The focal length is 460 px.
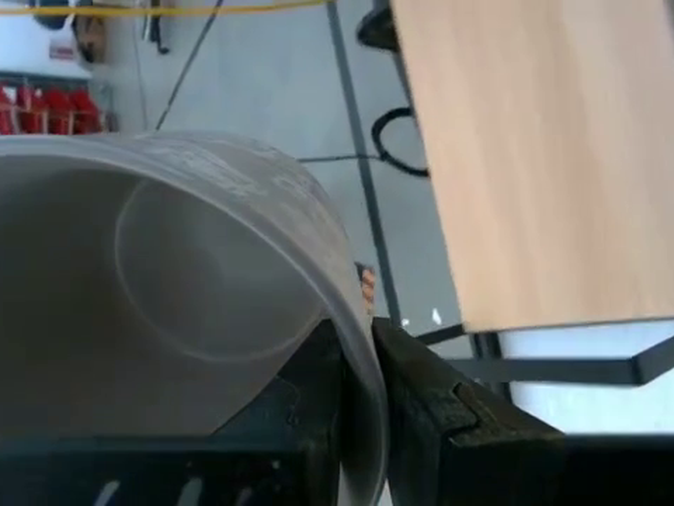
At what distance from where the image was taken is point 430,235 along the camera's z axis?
1652mm

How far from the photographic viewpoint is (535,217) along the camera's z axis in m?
0.328

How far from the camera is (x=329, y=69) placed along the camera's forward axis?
2009mm

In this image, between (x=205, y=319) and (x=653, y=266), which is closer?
(x=205, y=319)

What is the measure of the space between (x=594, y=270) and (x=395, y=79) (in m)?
1.533

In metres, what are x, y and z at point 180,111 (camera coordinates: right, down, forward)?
(-1.342, -1.208, 3.846)

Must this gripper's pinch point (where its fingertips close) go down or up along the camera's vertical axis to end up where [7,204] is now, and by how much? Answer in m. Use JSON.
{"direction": "up", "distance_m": 0.032}

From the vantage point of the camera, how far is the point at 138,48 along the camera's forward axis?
146.00 inches

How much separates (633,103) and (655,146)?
0.029 m

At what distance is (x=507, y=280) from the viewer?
0.355m

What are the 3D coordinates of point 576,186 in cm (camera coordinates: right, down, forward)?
(15.6, -4.4, 30.1)

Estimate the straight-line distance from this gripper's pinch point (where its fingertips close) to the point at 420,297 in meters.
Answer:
1.658

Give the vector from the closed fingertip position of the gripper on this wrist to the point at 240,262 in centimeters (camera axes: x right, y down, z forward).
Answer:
(-3.9, -1.7, 4.2)

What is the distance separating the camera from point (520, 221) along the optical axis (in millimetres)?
339

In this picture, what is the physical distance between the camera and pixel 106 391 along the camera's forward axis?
0.138m

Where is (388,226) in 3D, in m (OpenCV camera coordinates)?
(0.204, -0.104, 1.837)

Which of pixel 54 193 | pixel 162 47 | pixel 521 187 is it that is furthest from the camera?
pixel 162 47

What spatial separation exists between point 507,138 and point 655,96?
96 millimetres

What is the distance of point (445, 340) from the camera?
416 millimetres

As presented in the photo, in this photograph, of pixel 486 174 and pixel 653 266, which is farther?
pixel 486 174

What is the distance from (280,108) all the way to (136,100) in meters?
2.082

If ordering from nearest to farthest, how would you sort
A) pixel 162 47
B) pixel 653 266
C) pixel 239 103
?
pixel 653 266 < pixel 239 103 < pixel 162 47

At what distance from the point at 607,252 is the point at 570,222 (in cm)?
3.0

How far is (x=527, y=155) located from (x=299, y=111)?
2.049 m

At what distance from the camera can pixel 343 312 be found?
7.5 centimetres

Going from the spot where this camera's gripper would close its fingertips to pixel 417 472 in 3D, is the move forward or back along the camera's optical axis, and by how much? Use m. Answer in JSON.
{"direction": "back", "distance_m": 0.037}
